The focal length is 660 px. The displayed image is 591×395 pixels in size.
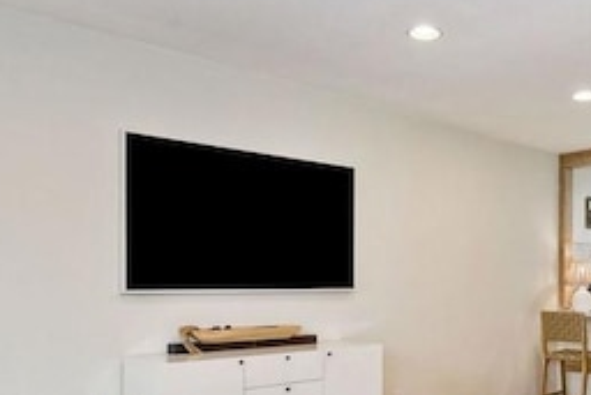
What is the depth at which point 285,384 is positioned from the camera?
354 centimetres

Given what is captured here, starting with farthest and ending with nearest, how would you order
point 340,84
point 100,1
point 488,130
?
point 488,130
point 340,84
point 100,1

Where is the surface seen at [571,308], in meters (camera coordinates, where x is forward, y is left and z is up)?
(5.53, -2.47, -0.97)

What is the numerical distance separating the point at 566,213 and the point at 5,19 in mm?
4418

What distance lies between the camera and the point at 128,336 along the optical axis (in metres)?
3.59

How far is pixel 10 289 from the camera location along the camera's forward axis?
11.0 feet

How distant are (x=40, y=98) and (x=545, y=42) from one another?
2413 mm

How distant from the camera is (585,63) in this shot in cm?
350

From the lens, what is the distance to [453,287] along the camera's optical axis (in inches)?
192

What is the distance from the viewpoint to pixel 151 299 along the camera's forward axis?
3.67 m

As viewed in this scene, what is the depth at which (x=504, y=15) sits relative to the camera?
3.01 metres

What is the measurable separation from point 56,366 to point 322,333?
1481mm

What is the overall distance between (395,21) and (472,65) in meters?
0.69

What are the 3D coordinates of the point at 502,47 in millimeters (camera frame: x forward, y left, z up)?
(3382, -1067, 768)

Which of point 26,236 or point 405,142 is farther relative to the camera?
point 405,142

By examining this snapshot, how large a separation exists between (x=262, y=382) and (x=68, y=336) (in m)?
0.92

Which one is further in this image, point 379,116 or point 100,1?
point 379,116

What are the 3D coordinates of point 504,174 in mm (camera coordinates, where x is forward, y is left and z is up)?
(5355, -1738, 205)

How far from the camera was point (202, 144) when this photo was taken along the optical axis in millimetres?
3919

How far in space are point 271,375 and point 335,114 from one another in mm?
1759

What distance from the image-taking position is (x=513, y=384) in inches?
205

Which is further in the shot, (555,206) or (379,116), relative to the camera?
(555,206)

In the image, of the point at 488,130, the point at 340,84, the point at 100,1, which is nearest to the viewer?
the point at 100,1
